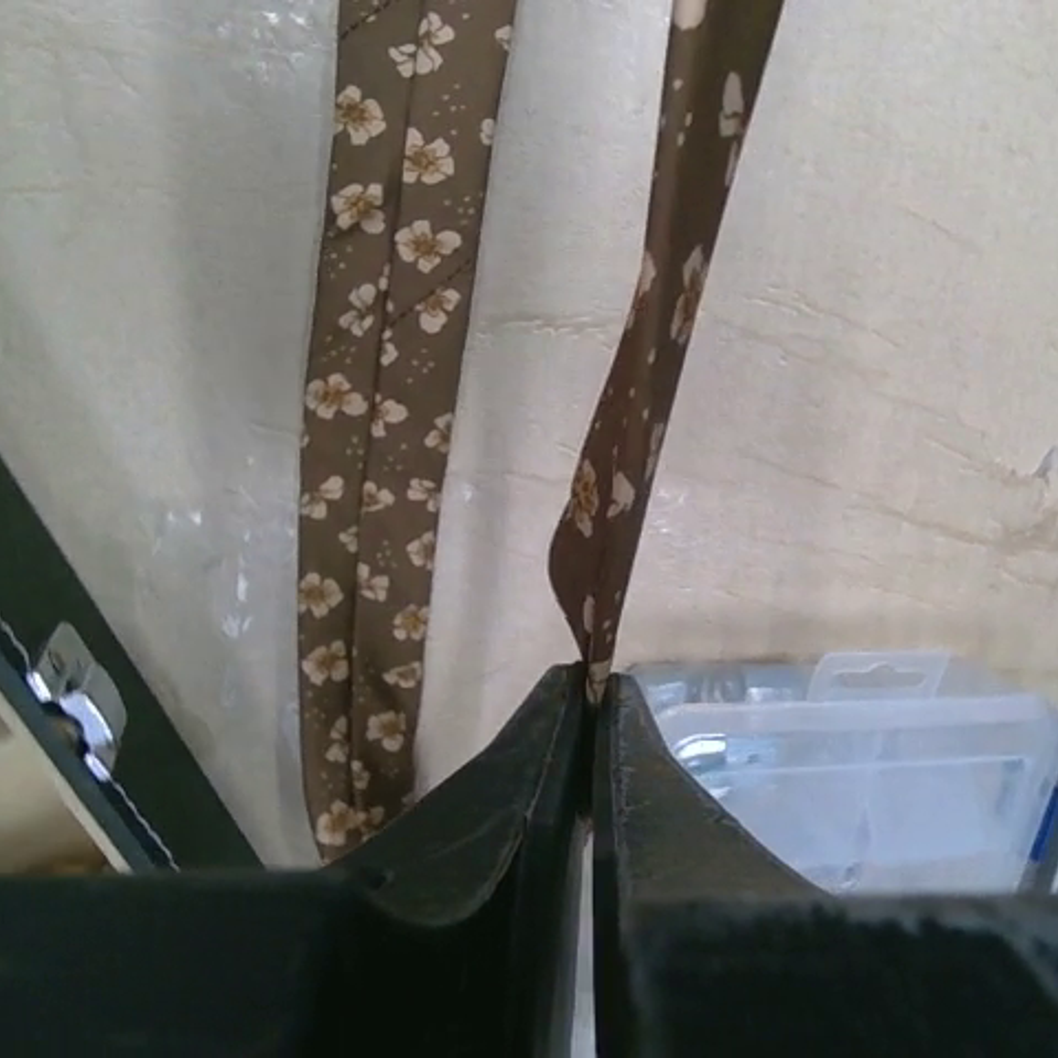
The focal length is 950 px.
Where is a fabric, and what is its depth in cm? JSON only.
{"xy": [419, 45], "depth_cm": 20.0}
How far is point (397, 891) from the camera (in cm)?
6.9
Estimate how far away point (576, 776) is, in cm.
10.4
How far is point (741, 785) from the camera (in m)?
0.269
